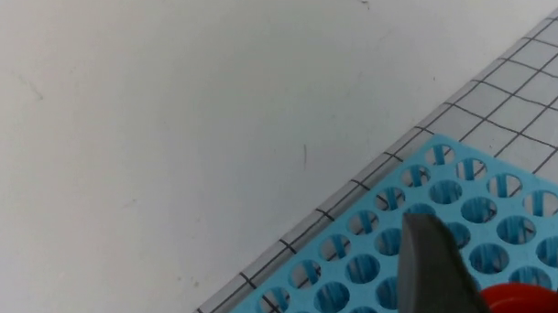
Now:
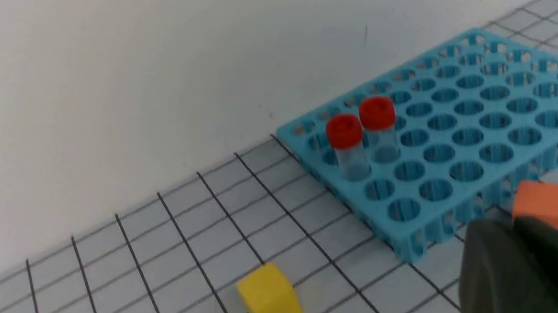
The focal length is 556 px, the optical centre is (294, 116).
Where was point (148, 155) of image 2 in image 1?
out of view
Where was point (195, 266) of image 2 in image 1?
out of view
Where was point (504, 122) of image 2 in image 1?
hidden
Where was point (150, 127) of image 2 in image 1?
out of view
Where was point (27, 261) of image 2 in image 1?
out of view
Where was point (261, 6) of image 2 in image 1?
[161, 164]
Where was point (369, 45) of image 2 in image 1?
[311, 167]
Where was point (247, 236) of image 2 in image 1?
out of view
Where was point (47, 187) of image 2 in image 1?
out of view
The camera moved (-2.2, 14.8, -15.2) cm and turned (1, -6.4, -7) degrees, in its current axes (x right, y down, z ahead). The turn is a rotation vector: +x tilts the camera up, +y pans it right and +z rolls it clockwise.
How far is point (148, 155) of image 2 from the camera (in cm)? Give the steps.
Match in image 1: out of view, so can't triangulate
Depth ≈ 58.8 cm
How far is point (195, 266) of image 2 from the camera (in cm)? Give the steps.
Match in image 1: out of view, so can't triangulate
Depth ≈ 53.5 cm
